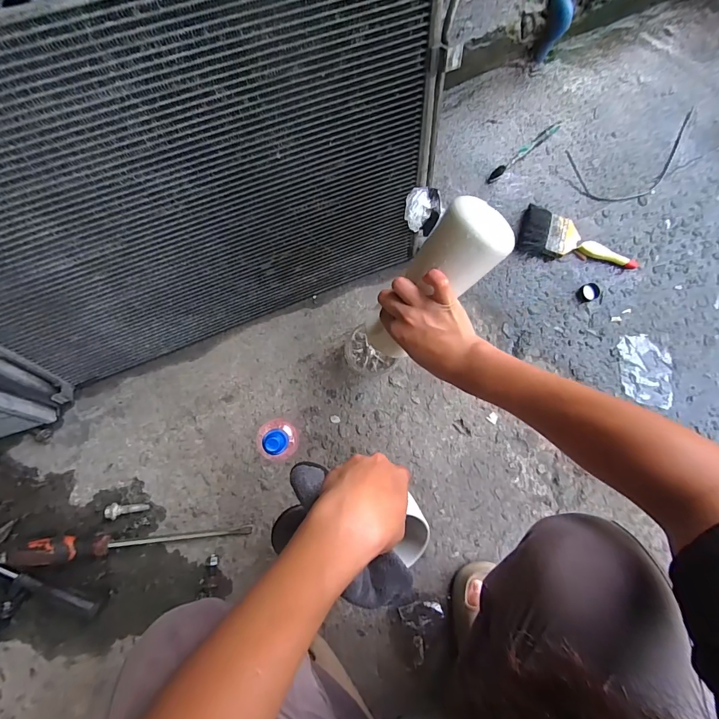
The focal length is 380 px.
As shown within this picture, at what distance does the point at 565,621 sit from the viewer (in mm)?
260

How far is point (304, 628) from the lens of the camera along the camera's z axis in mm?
227

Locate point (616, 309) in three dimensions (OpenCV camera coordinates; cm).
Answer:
(44.0, -8.6, 65.4)

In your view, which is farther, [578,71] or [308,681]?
[578,71]

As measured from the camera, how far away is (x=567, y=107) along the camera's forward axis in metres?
0.679

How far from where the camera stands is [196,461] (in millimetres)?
552

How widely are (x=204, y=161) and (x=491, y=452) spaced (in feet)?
1.787

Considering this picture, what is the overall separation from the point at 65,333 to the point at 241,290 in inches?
8.36

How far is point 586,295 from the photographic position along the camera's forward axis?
0.644 meters

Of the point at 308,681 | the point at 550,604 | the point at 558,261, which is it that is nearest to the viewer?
the point at 550,604

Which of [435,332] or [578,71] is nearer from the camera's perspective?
[435,332]

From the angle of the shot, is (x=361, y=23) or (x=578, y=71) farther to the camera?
(x=578, y=71)

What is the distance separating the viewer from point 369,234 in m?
0.540

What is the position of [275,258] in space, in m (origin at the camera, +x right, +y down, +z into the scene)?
(-0.111, -0.133, 0.502)

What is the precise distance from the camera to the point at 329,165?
0.419m

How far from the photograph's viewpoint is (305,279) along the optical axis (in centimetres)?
55.8

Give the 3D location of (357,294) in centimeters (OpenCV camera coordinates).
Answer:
(-0.3, -10.4, 60.8)

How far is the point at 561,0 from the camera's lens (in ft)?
1.940

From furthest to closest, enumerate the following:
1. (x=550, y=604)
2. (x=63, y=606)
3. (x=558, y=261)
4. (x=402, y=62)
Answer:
(x=558, y=261) → (x=63, y=606) → (x=402, y=62) → (x=550, y=604)

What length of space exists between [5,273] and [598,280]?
2.649 feet

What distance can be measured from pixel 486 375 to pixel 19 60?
425 millimetres

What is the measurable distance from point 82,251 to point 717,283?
3.124 feet

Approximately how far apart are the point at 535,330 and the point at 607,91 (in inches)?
18.44
